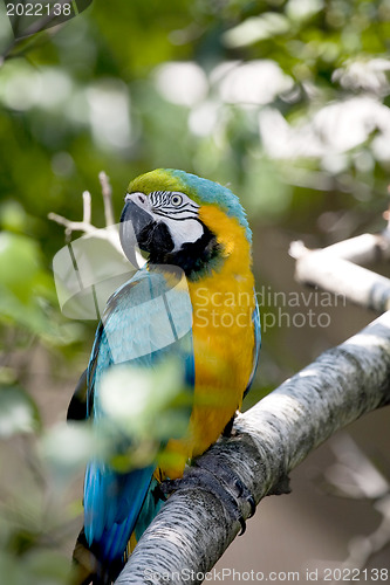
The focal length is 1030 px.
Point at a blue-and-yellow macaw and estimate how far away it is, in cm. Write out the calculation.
Position in the image: (170, 330)
Endpoints: (110, 579), (209, 183)
Span in the image = √((209 − 110)² + (579 − 183)²) = 408 px
Physical span ≈ 40.0 cm
Depth = focal length × physical span ÷ span in the image = 1030 × 40.0 ÷ 408 = 101.0 cm
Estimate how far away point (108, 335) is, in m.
0.98
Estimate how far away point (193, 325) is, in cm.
100.3
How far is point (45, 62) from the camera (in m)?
1.16
